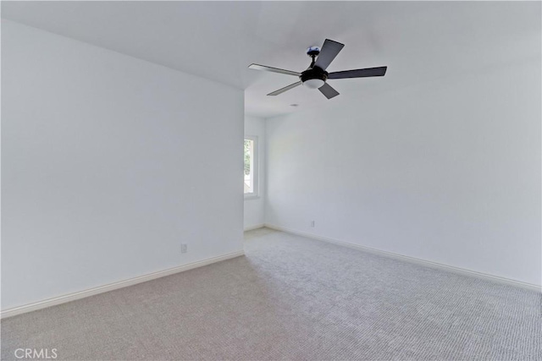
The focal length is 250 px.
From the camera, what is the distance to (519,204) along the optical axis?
277cm

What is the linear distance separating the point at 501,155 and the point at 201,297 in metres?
3.67

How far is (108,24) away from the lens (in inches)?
82.0

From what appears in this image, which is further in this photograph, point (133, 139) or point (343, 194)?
point (343, 194)

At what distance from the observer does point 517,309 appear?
91.2 inches

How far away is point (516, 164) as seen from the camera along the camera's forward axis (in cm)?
278

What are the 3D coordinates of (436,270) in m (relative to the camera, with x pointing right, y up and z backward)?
(2.15, -1.18, -3.22)

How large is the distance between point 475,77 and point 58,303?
509cm

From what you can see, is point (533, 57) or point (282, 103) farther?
point (282, 103)

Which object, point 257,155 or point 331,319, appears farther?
point 257,155

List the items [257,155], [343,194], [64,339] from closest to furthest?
1. [64,339]
2. [343,194]
3. [257,155]

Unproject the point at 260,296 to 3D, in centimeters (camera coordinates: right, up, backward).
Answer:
(-11, -117, -251)

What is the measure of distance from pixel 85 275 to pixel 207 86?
2.54 m

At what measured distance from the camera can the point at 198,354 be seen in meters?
1.71

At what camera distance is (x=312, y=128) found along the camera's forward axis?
4.75 m

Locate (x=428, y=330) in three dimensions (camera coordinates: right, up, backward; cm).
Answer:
(127, -120, -199)

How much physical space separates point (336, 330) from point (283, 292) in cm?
73

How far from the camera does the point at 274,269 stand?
322 cm

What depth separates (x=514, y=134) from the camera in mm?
2779

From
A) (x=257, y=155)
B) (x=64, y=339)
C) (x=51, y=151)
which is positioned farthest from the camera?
(x=257, y=155)

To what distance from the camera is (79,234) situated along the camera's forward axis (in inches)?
94.5

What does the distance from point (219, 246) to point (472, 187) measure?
3.34 metres

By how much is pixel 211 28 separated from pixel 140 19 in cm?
56
